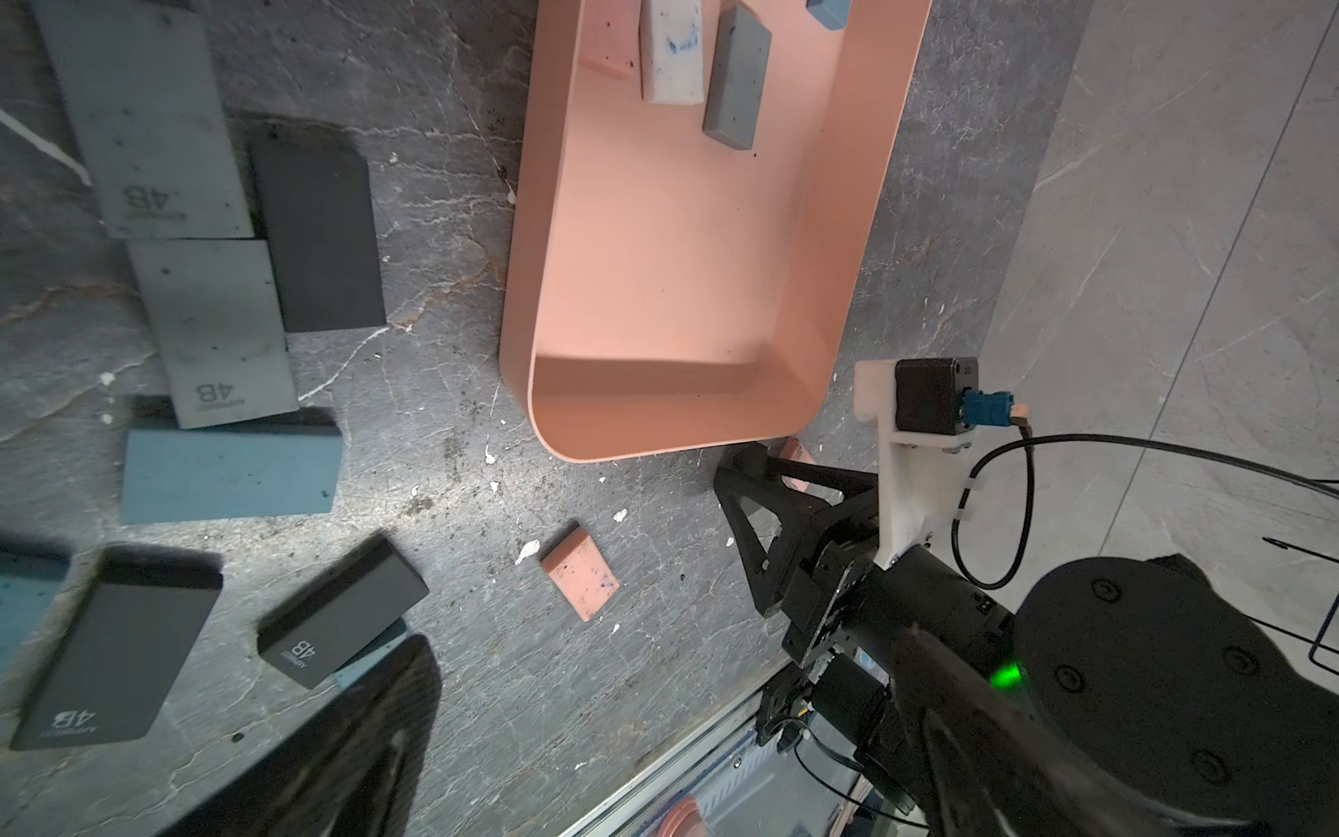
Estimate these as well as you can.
**Question:** In the camera's image, would moving the pink eraser at (574, 565) straight to the right head it toward the dark grey eraser at (314, 637)?
(1) no
(2) yes
**Answer:** 1

**Question:** If this photo were mirrored horizontally, would the pink eraser at (574, 565) appear to the right or left of the blue eraser at (253, 469)?
(1) left
(2) right
**Answer:** 1

**Question:** Mirror this picture across its horizontal midline: is the blue eraser at (253, 469) now right or left of centre?
(1) right
(2) left
**Answer:** 2

**Question:** With two side-by-side cameras at this spot, which would have the smaller pixel offset between views: the pink eraser at (574, 565) or the blue eraser at (253, 469)?
(1) the pink eraser
(2) the blue eraser
**Answer:** 1

**Question:** If the photo were a map with north at the top, would the dark grey eraser at (314, 637) be north of the blue eraser at (253, 469)?
(1) no
(2) yes
**Answer:** 1

